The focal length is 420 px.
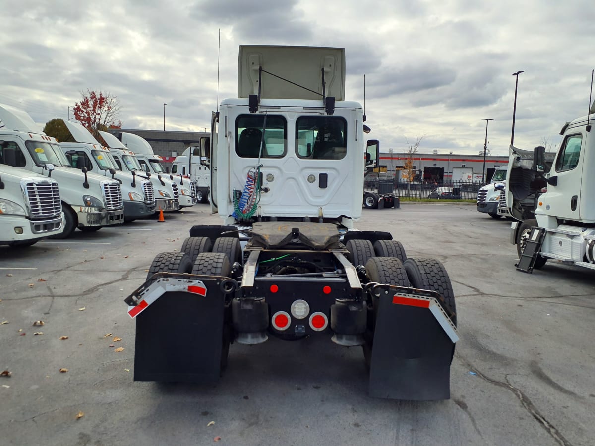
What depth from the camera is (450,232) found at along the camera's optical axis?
14.3m

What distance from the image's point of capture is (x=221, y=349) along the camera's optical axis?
3.31 m

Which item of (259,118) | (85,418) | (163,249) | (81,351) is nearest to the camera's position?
(85,418)

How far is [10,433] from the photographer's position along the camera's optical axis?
2.89m

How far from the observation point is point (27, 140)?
10.2 m

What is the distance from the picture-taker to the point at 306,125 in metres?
5.91

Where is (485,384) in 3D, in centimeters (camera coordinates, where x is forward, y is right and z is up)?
(378, 169, -145)

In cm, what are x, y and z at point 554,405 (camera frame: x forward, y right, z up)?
(345, 210, -149)

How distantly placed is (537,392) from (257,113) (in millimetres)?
4539

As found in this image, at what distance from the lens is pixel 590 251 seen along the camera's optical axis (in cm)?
689

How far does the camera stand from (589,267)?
691 centimetres

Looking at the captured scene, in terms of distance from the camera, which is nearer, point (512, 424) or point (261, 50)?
point (512, 424)

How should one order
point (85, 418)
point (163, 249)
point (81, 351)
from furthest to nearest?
point (163, 249), point (81, 351), point (85, 418)

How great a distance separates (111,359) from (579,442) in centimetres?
395

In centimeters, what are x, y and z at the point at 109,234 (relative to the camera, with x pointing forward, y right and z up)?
(1232, -550, -33)

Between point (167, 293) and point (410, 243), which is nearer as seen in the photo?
point (167, 293)

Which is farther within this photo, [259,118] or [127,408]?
[259,118]

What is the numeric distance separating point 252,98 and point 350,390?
3885 millimetres

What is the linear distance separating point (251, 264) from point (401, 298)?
53.0 inches

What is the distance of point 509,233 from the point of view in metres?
14.4

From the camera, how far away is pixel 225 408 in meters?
3.29

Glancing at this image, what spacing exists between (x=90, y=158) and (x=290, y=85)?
33.0 ft

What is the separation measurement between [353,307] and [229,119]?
11.7 feet
